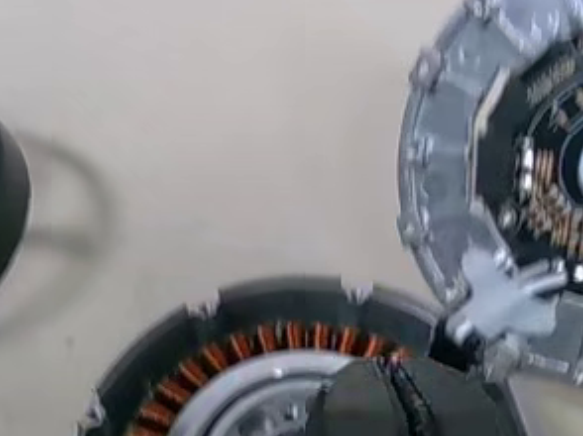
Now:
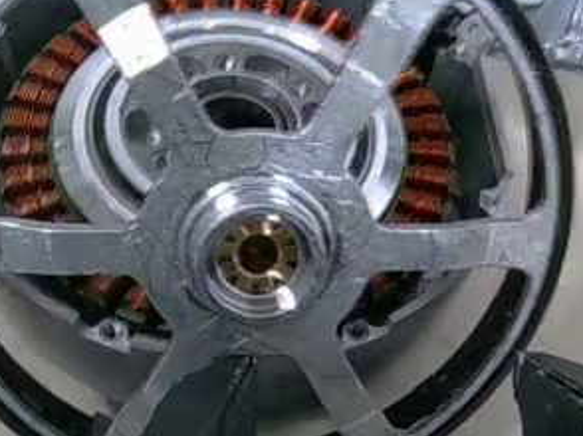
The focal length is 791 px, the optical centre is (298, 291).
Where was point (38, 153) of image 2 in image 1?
out of view
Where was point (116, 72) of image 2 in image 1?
[201, 435]
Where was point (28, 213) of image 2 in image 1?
out of view
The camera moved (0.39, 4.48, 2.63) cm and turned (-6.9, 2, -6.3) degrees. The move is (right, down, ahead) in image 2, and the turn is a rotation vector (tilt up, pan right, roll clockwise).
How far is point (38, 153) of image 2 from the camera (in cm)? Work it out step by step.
Match in image 1: out of view, so can't triangulate
Estimated depth ~ 12.5 cm
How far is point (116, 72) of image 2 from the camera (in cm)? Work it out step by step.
Match in image 1: (201, 435)
Lens distortion: small
Corrected for the turn = (201, 435) rotated by (6.9, -2, 6.3) degrees = (164, 326)
Shift in y = 326 - 72 = 254 px
Pixels from centre = 326 - 291 = 35 px
Depth = (focal length * move down - pixels from centre * move ahead) / shift = (791 * 4.48 - 35 * 2.63) / 254 = (3543.68 - 92.05) / 254 = 3451.63 / 254 = 13.6 cm
